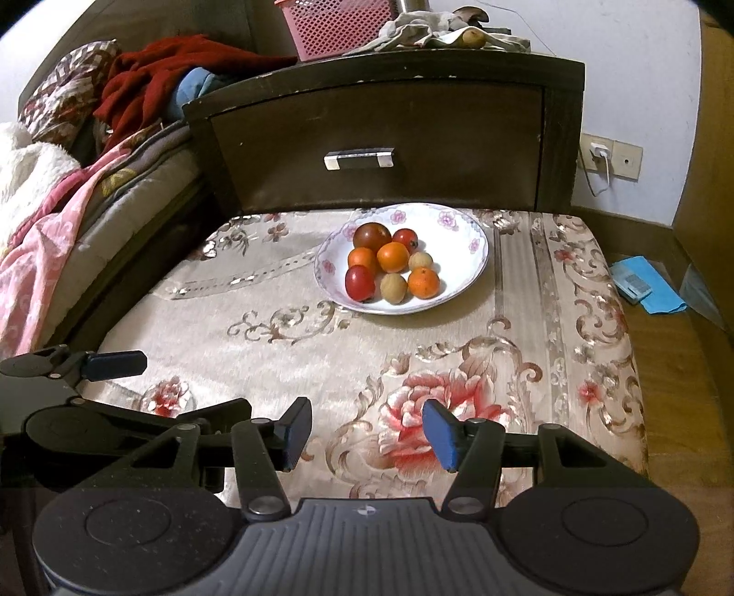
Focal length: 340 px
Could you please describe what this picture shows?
A robot gripper faces a table covered with a floral cloth, on which a plate of small round fruits sits in front of a dark wooden nightstand, with a bed to the left.
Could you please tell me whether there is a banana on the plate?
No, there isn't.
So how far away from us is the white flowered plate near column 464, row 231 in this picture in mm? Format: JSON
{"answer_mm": 354}
